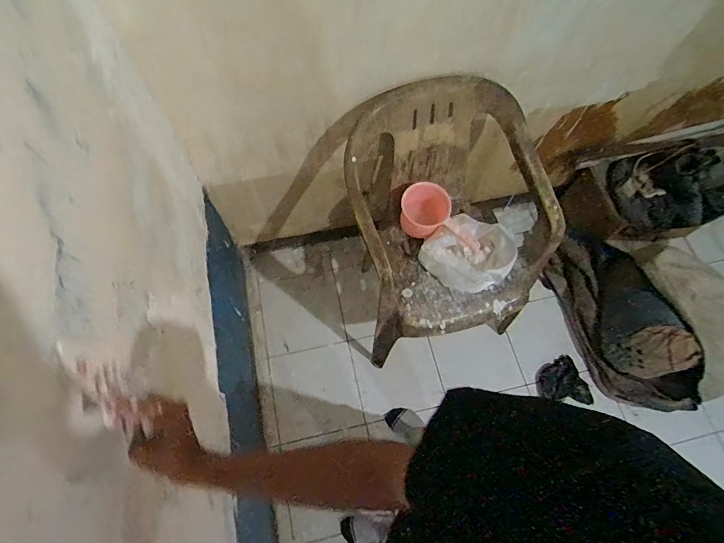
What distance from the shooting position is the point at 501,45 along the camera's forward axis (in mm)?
1097

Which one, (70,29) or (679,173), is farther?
(679,173)

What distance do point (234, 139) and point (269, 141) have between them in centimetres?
9.7

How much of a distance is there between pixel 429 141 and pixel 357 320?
29.66 inches

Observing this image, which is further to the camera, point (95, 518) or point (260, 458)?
point (260, 458)

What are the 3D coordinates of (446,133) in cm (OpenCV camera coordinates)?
(24.7, -40.0, 117.9)

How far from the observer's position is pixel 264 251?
1721 mm

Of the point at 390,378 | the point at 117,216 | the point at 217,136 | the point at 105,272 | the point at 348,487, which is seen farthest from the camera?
the point at 390,378

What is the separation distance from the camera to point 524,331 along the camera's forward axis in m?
1.62

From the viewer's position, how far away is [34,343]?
399mm

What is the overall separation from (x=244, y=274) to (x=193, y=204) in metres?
0.63

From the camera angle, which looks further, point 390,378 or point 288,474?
point 390,378

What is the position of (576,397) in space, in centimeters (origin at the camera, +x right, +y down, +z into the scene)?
(84.0, 49.3, 158.8)

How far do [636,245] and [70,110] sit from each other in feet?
6.79

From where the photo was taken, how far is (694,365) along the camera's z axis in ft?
4.57

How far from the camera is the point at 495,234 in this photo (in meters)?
1.17

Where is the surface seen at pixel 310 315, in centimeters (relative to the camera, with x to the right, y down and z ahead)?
(-20.4, 17.4, 160.8)

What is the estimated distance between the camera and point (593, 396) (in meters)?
1.58

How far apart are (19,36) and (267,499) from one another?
134.0 centimetres

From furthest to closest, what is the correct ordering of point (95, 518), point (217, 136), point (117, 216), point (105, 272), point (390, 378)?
point (390, 378) → point (217, 136) → point (117, 216) → point (105, 272) → point (95, 518)

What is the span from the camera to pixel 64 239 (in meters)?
0.49

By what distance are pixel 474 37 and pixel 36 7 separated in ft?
3.16

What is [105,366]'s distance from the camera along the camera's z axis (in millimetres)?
480
